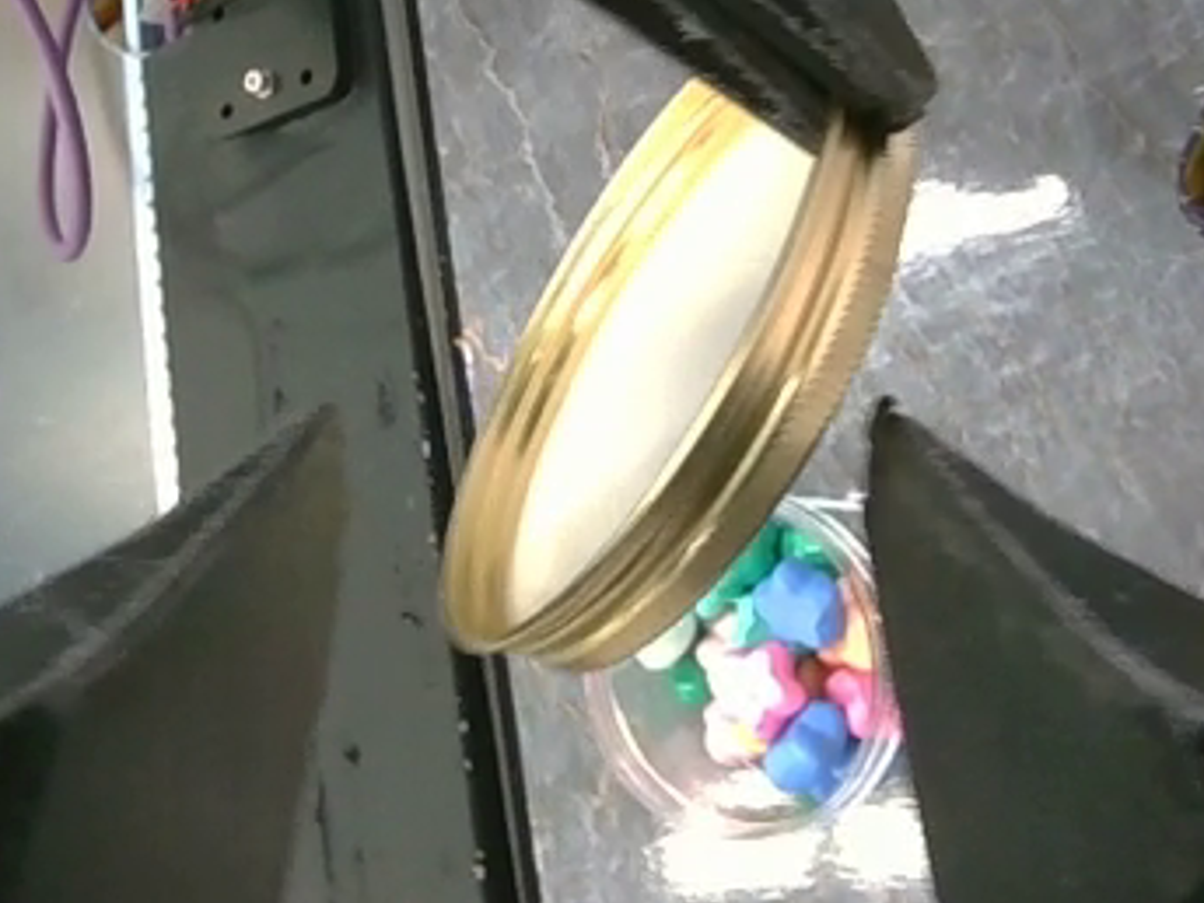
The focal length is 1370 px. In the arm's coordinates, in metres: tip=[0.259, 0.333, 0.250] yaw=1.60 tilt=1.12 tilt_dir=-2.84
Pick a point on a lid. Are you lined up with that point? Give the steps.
Lid: at (701, 330)
Where the gripper would land, going straight down: (648, 460)
Error right in the image ≈ 0.002 m
Error up in the image ≈ 0.016 m
Image right, in the arm's axes = (cos(yaw), sin(yaw)) = (cos(1.60), sin(1.60)) = (-0.029, 1.000)
Image up, in the arm's axes = (-sin(yaw), cos(yaw)) = (-1.000, -0.029)
Move = error right × image right + error up × image up = 0.002 × (-0.029, 1.000) + 0.016 × (-1.000, -0.029) = (-0.016, 0.002) m
Goal = tip + move = (0.259, 0.333) + (-0.016, 0.002) = (0.243, 0.335) m
Length of the move = √((-0.016)² + 0.002²) = 0.016 m
Lined up (within 0.02 m)? 0.016 < 0.02, so yes
